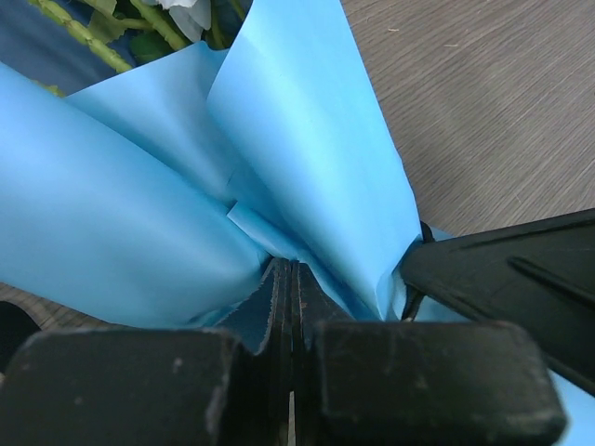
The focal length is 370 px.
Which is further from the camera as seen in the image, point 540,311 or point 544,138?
point 544,138

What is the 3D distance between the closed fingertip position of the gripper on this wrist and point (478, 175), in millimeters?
162

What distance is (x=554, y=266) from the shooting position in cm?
11.2

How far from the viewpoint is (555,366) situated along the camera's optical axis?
0.350ft

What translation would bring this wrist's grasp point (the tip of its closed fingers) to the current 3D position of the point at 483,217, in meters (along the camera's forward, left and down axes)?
(0.089, -0.125, -0.023)

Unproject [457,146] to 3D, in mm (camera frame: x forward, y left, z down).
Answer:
(237, -104, -51)

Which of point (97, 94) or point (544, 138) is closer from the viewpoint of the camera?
point (97, 94)

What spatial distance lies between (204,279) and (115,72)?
106mm

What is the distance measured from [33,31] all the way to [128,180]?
94mm

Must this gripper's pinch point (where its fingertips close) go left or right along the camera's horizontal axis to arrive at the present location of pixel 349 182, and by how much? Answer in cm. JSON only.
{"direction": "right", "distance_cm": 2.1}

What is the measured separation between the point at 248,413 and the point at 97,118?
0.398 ft

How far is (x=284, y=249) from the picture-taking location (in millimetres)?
138

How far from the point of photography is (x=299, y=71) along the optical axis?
113mm

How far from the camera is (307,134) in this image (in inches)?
4.55

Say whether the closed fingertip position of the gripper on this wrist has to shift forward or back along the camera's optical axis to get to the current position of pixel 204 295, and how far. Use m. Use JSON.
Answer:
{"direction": "back", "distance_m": 0.022}

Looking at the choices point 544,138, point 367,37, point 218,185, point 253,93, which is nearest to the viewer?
point 253,93

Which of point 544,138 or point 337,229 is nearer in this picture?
point 337,229

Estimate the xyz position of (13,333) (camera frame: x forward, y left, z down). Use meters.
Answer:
(0.139, 0.110, 0.042)

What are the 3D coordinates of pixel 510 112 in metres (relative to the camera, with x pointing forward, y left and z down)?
(0.260, -0.153, -0.081)

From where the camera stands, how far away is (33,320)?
0.142 meters

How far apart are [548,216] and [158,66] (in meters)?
0.272

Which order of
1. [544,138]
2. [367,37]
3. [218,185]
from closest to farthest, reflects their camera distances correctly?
[218,185], [367,37], [544,138]

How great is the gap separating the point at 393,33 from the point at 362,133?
132 mm

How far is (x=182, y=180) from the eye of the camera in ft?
0.432

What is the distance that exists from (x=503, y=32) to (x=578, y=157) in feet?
0.377

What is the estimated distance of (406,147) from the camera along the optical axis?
0.221 m

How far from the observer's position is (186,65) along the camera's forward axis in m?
0.135
